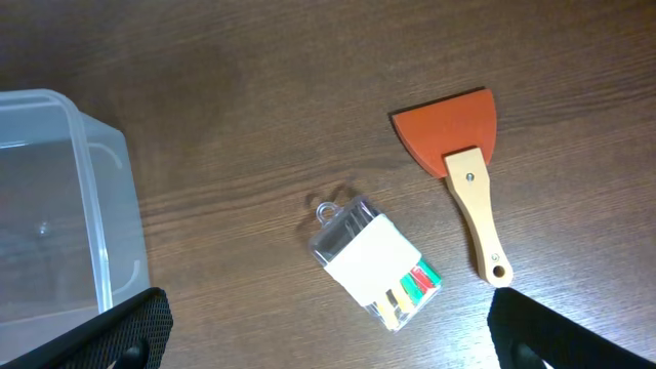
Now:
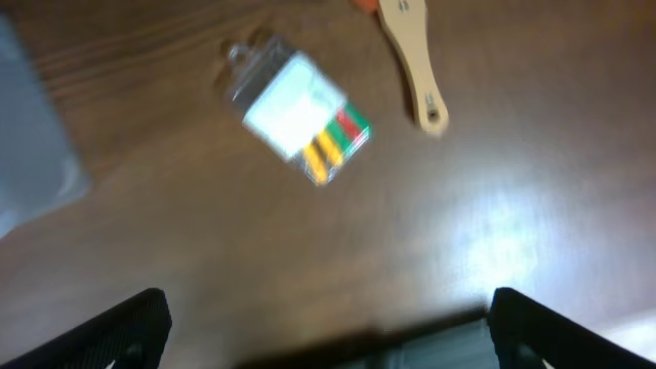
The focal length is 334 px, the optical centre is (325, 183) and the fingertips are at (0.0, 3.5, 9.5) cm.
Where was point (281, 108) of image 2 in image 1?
[361, 262]
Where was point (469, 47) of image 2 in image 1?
[526, 210]
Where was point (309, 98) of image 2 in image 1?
[387, 255]
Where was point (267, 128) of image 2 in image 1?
[347, 279]
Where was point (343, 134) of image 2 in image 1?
[417, 288]
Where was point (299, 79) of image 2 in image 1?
[381, 237]
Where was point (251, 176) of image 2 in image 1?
[323, 320]
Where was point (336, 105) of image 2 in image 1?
[411, 261]
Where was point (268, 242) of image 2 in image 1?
out of view
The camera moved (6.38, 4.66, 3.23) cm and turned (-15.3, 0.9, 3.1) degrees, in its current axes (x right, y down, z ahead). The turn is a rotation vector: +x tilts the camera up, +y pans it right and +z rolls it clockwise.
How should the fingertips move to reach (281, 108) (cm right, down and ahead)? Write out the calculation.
Same point in image 1: (361, 262)
Lens distortion: small
Without the rotation = (361, 262) rotated by (15.3, -0.9, -3.1) degrees = (357, 170)
Disparity in x = 357 - 281 = 76 px
Pixels from centre = 357 - 325 = 32 px
Depth = (focal length * move right - pixels from centre * move ahead) / disparity = (334 * 6.38 - 32 * 3.23) / 76 = (2130.92 - 103.36) / 76 = 2027.56 / 76 = 26.7 cm
Right of the camera = (x - centre x) * depth / focal length = (281 - 325) * 26.7 / 334 = -3.5 cm
Down from the camera = (y - centre y) * depth / focal length = (108 - 183) * 26.7 / 334 = -6.0 cm
Offset = (right, down, depth) - fingertips = (-3.5, -6.0, 26.7) - (0.0, 3.5, 9.5) = (-3.5, -9.5, 17.2) cm
Between the fingers? no
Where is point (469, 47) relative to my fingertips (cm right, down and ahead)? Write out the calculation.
Same point in image 1: (526, 210)
Lens distortion: small
Without the rotation = (526, 210) rotated by (15.3, -0.9, -3.1) degrees = (521, 109)
Disparity in y = 109 - 47 = 62 px
Pixels from centre = 109 - 183 = -74 px
Depth = (focal length * move down - pixels from centre * move ahead) / disparity = (334 * 4.66 - (-74) * 3.23) / 62 = (1556.44 - (-239.02)) / 62 = 1795.46 / 62 = 29.0 cm
Right of the camera: about 12.7 cm
Down from the camera: about -11.9 cm
Offset = (right, down, depth) - fingertips = (12.7, -11.9, 29.0) - (0.0, 3.5, 9.5) = (12.7, -15.4, 19.5) cm
Between the fingers? no
